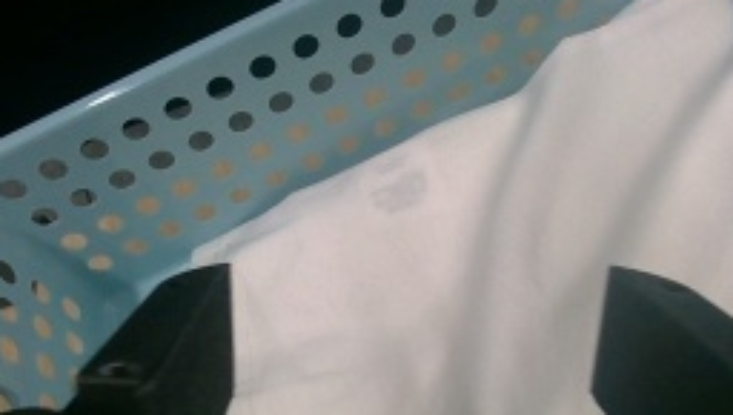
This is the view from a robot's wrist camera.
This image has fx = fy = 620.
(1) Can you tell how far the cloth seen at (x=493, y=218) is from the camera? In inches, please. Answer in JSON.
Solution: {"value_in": 7.5}
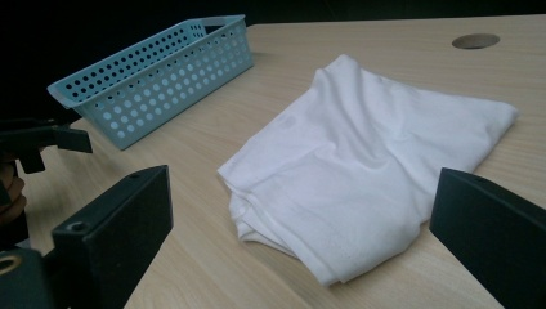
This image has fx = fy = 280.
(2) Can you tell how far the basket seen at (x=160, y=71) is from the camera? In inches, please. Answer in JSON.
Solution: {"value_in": 15.6}
